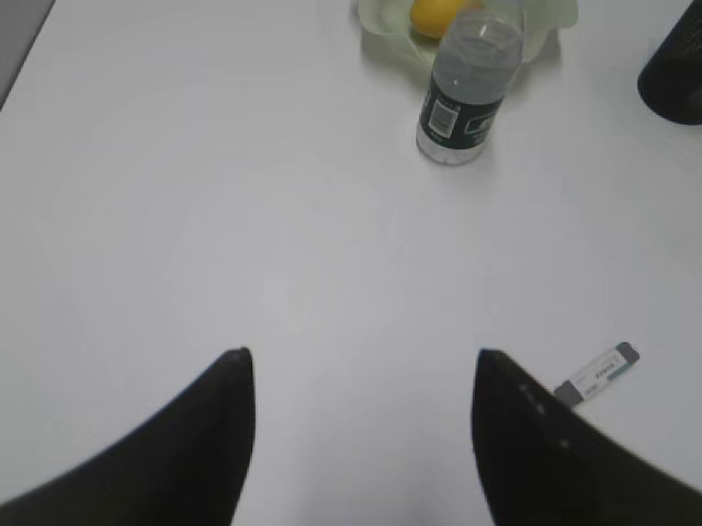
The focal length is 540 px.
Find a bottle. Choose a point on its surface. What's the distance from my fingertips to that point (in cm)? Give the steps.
Where the fingertips would meet: pixel (363, 401), depth ~ 12.0 cm
Bottle: pixel (478, 57), depth ~ 36.2 cm
Forward = object depth - fingertip depth = 36.2 - 12.0 = 24.2 cm
Right of the fingertips ~ 8.2 cm
Down from the fingertips ~ -15.9 cm
Distance = sqrt(forward**2 + right**2 + down**2) = sqrt(24.2**2 + 8.2**2 + (-15.9)**2) = 30.1 cm
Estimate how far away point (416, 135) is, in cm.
46.4
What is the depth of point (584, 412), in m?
0.37
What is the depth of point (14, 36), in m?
0.47
